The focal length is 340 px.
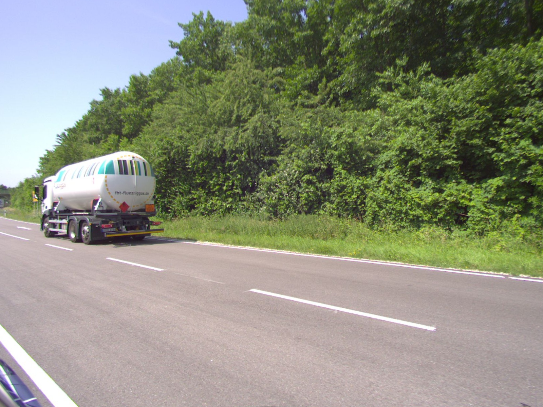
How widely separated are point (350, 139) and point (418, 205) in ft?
15.5

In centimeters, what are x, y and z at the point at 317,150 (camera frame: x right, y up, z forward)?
(218, 241, 1592)

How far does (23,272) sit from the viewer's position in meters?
7.96

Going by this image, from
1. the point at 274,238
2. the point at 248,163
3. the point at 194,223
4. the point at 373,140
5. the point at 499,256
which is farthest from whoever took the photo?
the point at 248,163

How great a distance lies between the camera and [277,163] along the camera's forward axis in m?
20.6

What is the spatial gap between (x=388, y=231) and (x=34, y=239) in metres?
17.1

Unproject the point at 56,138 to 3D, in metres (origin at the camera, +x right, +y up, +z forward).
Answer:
(-25.85, 7.57, 40.55)

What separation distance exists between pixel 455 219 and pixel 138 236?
11.2 m

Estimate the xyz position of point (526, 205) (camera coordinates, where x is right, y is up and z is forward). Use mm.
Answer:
(8040, -48, 10701)

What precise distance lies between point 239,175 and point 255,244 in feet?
25.7

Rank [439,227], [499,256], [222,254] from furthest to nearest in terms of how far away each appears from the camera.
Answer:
[439,227]
[222,254]
[499,256]

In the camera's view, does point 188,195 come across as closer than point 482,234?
No

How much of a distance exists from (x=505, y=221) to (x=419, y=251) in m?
3.64

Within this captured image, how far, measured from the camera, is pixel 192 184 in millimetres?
23249

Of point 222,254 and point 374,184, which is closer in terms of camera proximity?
point 222,254

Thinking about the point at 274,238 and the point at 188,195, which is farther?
the point at 188,195

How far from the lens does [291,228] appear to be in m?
14.3

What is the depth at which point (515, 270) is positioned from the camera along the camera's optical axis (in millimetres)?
7399

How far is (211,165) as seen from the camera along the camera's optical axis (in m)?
20.8

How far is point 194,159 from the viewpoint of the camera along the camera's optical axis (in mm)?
20915

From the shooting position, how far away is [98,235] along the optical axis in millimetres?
12599

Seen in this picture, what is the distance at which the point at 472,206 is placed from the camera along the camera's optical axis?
11.5 meters

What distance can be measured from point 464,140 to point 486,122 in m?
0.83
